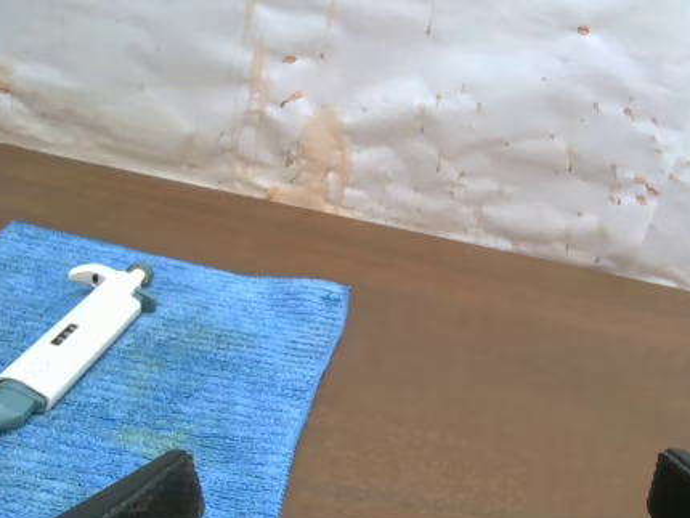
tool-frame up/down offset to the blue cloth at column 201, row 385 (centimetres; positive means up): -12.9
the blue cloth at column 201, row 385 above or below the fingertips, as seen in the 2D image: above
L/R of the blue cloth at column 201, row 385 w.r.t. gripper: left
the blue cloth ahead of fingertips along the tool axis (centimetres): 19.2
